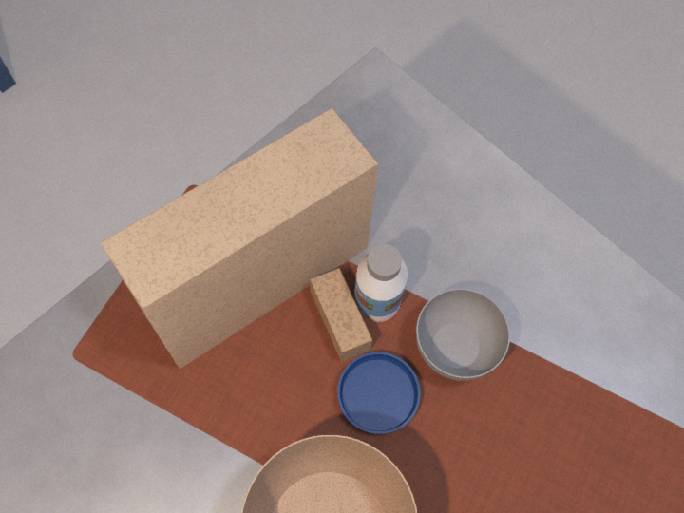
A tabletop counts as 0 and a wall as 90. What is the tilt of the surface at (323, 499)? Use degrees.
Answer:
0°
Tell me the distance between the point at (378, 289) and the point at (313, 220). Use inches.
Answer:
4 inches
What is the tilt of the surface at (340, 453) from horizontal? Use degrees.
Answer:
80°
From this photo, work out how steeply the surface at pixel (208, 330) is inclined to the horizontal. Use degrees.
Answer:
90°
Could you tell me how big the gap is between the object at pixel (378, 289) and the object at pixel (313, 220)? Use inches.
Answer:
1 inch
